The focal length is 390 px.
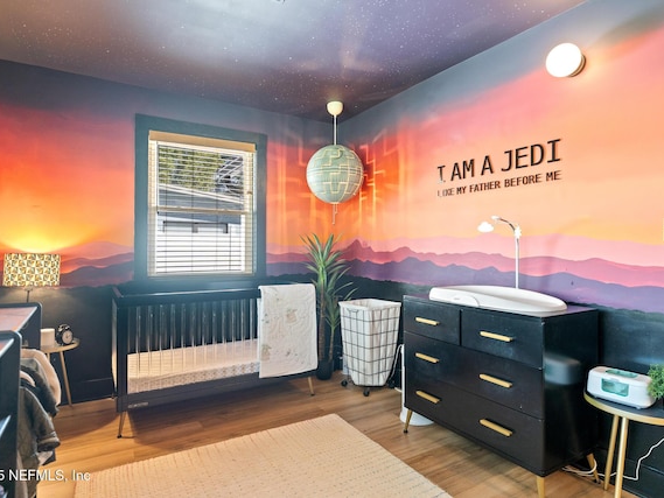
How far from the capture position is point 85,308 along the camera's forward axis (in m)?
2.90

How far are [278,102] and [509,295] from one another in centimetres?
239

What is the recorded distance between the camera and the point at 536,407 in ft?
5.68

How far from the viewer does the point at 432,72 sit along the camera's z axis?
2.80 meters

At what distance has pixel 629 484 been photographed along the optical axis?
72.0 inches

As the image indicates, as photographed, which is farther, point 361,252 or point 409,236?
point 361,252

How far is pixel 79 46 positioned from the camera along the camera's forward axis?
2.42m

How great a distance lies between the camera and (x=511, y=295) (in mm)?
2260

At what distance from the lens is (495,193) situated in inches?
97.1

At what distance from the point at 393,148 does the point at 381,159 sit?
0.18 m

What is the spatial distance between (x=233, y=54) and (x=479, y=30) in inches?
59.0

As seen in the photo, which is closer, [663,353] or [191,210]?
[663,353]

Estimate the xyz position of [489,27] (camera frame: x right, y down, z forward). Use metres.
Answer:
(0.89, -1.26, 2.21)

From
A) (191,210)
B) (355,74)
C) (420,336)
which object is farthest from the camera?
(191,210)

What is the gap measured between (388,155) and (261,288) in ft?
5.14

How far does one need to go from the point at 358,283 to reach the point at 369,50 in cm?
203

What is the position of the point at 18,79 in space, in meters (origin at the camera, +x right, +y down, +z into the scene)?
(-2.13, -1.15, 2.68)

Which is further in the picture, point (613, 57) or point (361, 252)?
point (361, 252)

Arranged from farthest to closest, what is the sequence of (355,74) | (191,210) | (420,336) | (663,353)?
(191,210) > (355,74) > (420,336) > (663,353)

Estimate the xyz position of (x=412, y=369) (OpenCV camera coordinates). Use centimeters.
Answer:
(49, 74, 239)

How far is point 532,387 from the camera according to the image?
5.73 feet

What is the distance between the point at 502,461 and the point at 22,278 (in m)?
2.98

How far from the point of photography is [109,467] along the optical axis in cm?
205
